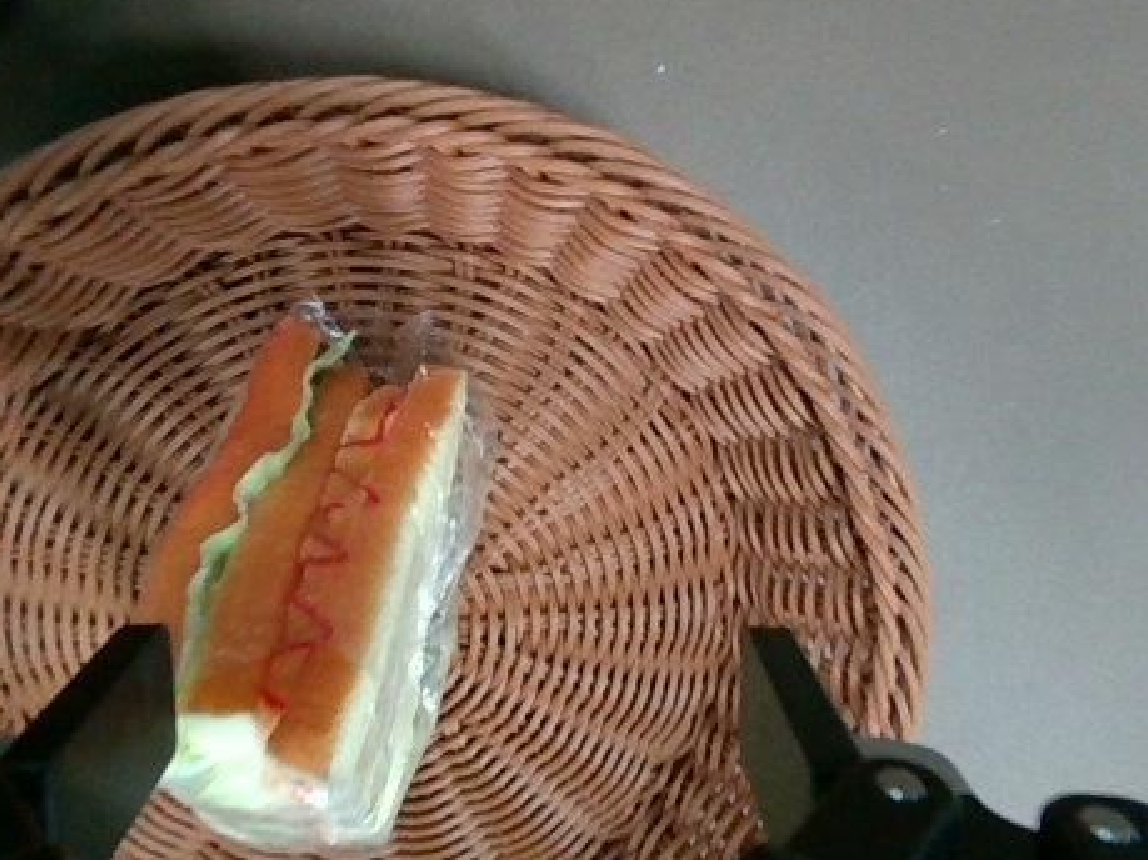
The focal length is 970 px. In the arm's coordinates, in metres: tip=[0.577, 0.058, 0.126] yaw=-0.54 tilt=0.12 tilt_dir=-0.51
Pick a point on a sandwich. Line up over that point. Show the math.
Sandwich: pixel (311, 576)
Going straight down, the gripper lands at: (451, 527)
Gap right in the picture ≈ -0.027 m
Gap up in the picture ≈ 0.006 m (measured parallel to the ground, though from here the point appears below the landing spot)
Picture right, in the arm's axes = (cos(yaw), sin(yaw)) = (cos(-0.54), sin(-0.54)) = (0.858, -0.514)
Picture up, in the arm's axes = (-sin(yaw), cos(yaw)) = (0.514, 0.858)
Move = gap right × picture right + gap up × picture up = -0.027 × (0.858, -0.514) + 0.006 × (0.514, 0.858) = (-0.020, 0.019) m
New position = tip + move = (0.577, 0.058) + (-0.020, 0.019) = (0.557, 0.077) m
Length of the move = √((-0.020)² + 0.019²) = 0.028 m
Lined up already (within 0.02 m)? 0.028 ≥ 0.02, so no
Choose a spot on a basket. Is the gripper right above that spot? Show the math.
Basket: pixel (706, 373)
Going straight down, the gripper lands at: (451, 527)
Gap right in the picture ≈ 0.071 m
Gap up in the picture ≈ 0.025 m
Picture right, in the arm's axes = (cos(yaw), sin(yaw)) = (cos(-0.54), sin(-0.54)) = (0.858, -0.514)
Picture up, in the arm's axes = (-sin(yaw), cos(yaw)) = (0.514, 0.858)
Move = gap right × picture right + gap up × picture up = 0.071 × (0.858, -0.514) + 0.025 × (0.514, 0.858) = (0.074, -0.015) m
New position = tip + move = (0.577, 0.058) + (0.074, -0.015) = (0.651, 0.043) m
Length of the move = √(0.074² + (-0.015)²) = 0.076 m
Lined up (within 0.02 m)? 0.076 ≥ 0.02, so no
